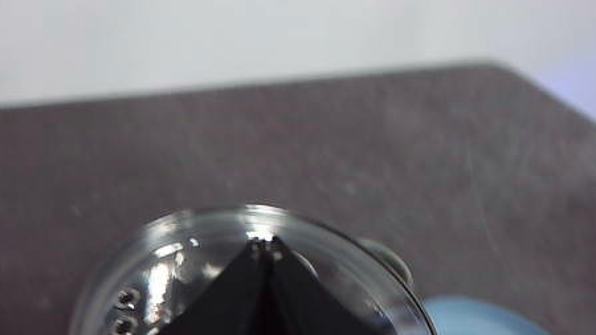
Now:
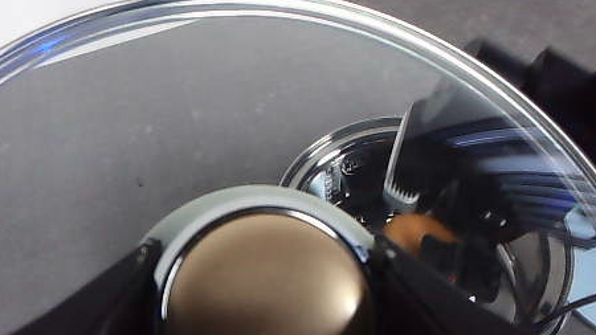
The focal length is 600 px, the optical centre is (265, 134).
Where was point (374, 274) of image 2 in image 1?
on the gripper
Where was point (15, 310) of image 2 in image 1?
out of view
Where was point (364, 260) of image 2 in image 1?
on the gripper
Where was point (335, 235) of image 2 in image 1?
moved
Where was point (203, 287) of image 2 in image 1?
moved
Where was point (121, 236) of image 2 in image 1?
out of view
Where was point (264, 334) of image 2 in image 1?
out of view
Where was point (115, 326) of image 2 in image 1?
on the gripper
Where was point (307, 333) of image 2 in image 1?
out of view
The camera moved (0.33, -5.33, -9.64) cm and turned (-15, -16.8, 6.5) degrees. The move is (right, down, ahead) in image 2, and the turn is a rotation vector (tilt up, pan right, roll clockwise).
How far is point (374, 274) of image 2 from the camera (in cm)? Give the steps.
Same point in image 1: it moves with the camera, so can't triangulate
Estimated depth ≈ 11.6 cm
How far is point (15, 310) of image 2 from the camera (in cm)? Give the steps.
Same point in image 1: out of view, so can't triangulate
Estimated depth ≈ 63.3 cm
